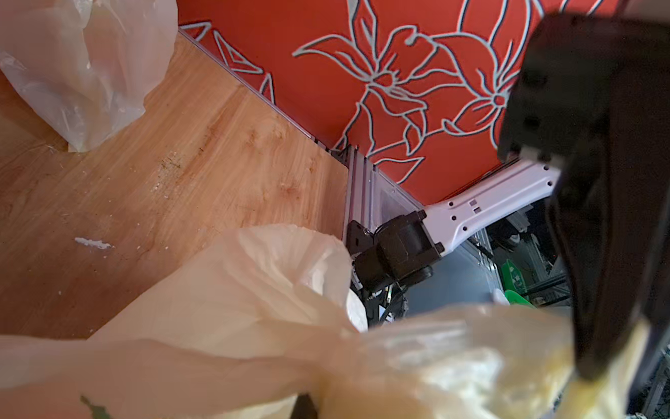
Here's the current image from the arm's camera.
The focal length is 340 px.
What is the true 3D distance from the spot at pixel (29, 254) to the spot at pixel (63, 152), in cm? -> about 10.9 centimetres
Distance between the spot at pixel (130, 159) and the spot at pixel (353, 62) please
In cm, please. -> about 42.7 centimetres
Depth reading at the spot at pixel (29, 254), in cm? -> about 27.6 centimetres
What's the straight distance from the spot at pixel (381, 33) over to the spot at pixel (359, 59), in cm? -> about 5.8 centimetres
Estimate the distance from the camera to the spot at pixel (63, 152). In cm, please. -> about 33.4 centimetres
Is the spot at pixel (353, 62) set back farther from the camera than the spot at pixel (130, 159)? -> yep
